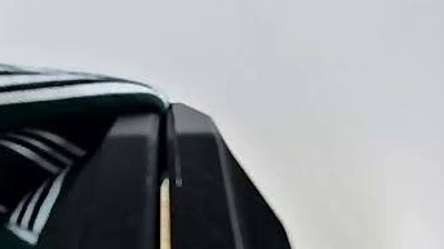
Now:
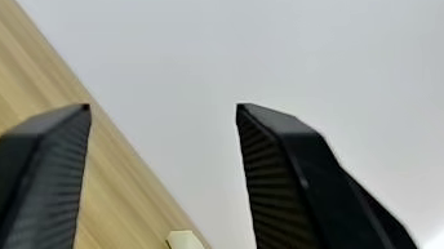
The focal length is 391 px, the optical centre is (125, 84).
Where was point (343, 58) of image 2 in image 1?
[372, 22]
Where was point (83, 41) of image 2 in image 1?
hidden
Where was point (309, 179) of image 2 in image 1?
on the gripper
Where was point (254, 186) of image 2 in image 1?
on the gripper
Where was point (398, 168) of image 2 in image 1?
out of view
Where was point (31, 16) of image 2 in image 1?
out of view
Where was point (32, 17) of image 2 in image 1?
out of view
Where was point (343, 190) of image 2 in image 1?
on the gripper
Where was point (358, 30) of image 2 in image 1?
out of view
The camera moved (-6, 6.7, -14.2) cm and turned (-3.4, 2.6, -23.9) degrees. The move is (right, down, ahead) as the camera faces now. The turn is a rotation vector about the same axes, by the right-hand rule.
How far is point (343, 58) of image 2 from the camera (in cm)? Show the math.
Same point in image 1: (372, 22)
Lens distortion: small
With the camera's turn undone = (372, 22) rotated by (3.4, -2.6, 23.9) degrees = (357, 100)
Parallax in y = 100 - 58 = 42 px
Pixels from centre = 100 - 84 = 16 px
Depth = (focal length * move down - pixels from centre * move ahead) / parallax = (391 * 6.7 - 16 * (-14.2)) / 42 = (2619.7 - (-227.2)) / 42 = 2846.9 / 42 = 67.8 cm
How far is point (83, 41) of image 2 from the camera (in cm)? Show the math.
Same point in image 1: hidden, so can't triangulate
Depth by eye ~ 69.3 cm
